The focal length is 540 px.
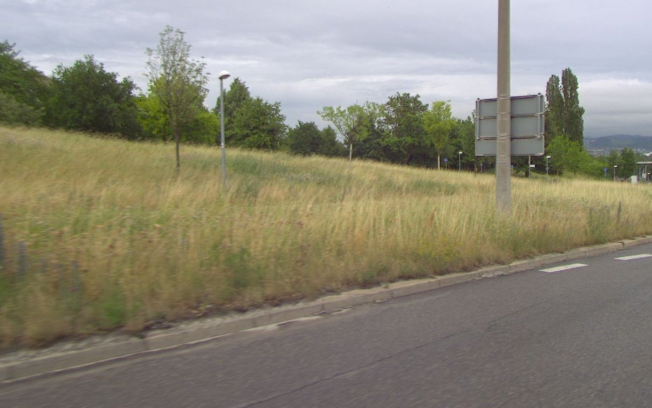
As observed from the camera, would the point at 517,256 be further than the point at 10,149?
No

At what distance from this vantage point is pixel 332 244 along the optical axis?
26.1 ft

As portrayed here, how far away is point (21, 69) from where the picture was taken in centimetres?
5179

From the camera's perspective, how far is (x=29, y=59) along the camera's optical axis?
53772 mm

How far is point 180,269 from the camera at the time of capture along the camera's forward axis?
616cm

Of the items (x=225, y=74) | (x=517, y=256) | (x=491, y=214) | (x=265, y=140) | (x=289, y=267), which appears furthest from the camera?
(x=265, y=140)

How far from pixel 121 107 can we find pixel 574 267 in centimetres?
5272

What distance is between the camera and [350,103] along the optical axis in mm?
29930

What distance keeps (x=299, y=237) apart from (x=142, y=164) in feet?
51.1

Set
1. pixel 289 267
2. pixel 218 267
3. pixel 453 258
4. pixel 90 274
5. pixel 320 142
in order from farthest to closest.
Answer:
pixel 320 142 → pixel 453 258 → pixel 289 267 → pixel 218 267 → pixel 90 274

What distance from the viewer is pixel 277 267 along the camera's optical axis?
6776mm

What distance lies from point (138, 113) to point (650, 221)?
52896mm

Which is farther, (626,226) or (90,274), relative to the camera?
(626,226)

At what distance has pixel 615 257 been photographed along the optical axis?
1137 cm

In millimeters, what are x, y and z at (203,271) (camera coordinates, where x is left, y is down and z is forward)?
(1549, 815, 6766)

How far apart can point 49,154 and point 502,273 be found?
18.1 metres

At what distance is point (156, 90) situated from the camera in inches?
781

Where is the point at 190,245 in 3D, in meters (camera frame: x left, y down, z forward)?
(1.69, 0.49, 6.69)

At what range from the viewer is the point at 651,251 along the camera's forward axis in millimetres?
12738

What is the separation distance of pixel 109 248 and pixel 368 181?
1948cm

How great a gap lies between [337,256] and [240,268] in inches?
57.3

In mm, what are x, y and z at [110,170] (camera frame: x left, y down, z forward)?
(7339, -1106, 18220)

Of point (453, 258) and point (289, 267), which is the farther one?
point (453, 258)
